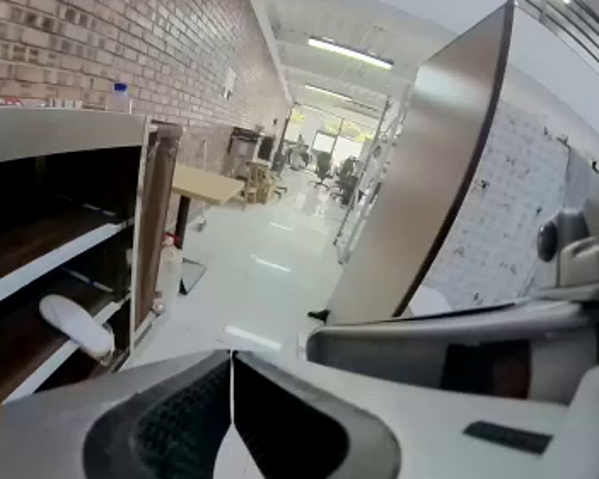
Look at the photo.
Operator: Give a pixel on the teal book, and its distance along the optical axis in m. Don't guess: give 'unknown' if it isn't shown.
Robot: unknown
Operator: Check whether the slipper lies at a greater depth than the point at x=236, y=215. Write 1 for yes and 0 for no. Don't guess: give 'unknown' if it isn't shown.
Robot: 0
